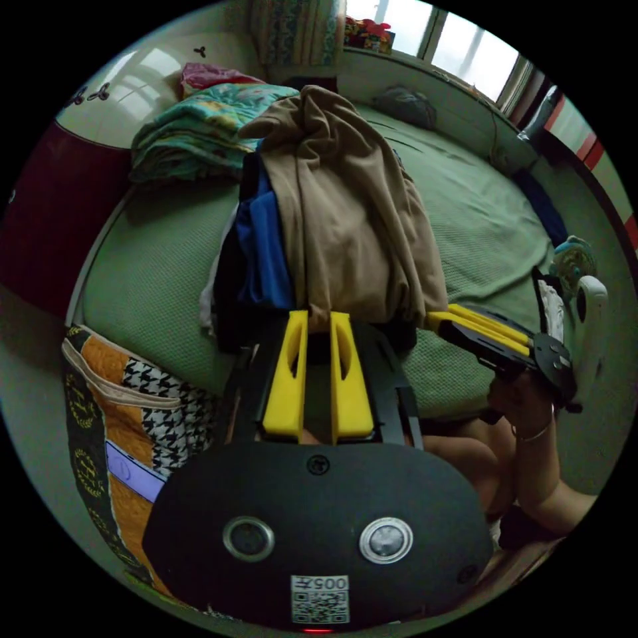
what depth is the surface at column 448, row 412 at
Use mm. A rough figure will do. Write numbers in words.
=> Three hundred forty-four millimetres
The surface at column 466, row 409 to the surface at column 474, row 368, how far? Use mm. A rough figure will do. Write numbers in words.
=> One hundred two millimetres
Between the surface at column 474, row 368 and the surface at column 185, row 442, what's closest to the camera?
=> The surface at column 185, row 442
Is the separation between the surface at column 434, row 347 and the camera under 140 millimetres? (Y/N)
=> N
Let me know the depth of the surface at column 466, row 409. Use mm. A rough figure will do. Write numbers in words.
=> Three hundred forty millimetres
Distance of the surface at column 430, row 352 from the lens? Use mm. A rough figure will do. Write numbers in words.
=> Three hundred thirty-seven millimetres
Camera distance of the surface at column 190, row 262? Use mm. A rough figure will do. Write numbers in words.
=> Three hundred fifteen millimetres
